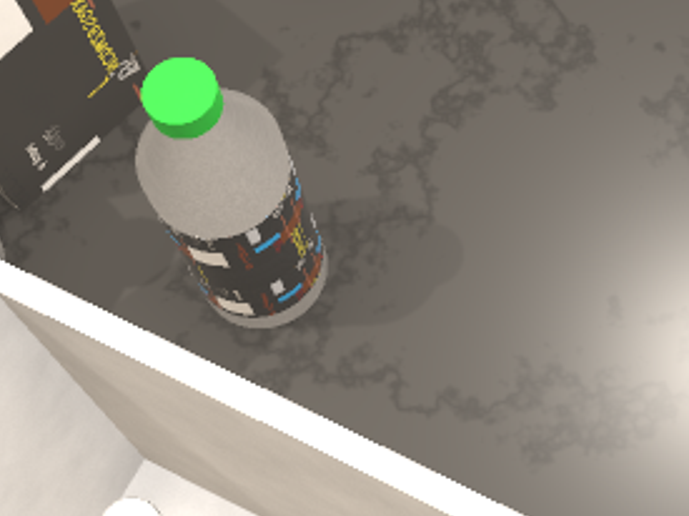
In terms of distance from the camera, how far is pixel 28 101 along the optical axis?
0.802 m

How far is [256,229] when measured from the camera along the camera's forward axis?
72.0cm

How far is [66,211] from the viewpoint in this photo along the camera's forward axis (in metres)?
0.857

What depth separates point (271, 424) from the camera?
1.849ft

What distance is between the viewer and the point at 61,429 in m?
0.700

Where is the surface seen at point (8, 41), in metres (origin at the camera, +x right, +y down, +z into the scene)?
(-0.149, -0.097, 0.762)

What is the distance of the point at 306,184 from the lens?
33.26 inches

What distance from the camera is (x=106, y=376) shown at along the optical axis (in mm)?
644

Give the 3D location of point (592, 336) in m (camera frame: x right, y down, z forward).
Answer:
(0.119, 0.038, 0.791)

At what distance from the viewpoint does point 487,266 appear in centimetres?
81.3

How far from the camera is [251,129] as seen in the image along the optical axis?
0.694 m

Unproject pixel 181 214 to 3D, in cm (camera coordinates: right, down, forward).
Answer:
(-6.7, -1.8, 70.1)
